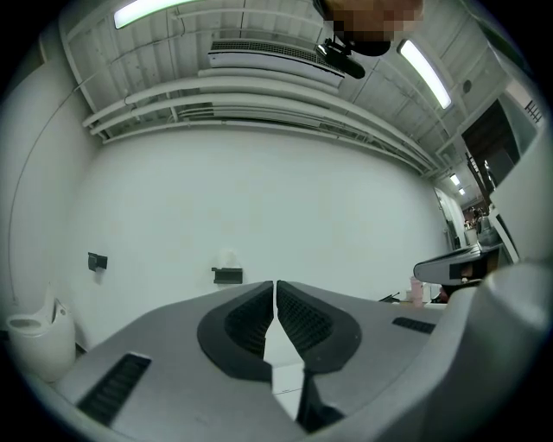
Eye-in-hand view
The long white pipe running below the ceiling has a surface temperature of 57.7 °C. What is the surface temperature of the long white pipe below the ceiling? 57.7 °C
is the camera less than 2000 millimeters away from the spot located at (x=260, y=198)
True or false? true
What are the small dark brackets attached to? The white wall
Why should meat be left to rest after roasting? Resting lets the juices settle back through the meat so it stays moist when cut.
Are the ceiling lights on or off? On
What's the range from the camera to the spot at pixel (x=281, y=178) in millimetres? 1086
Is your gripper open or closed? Almost fully closed
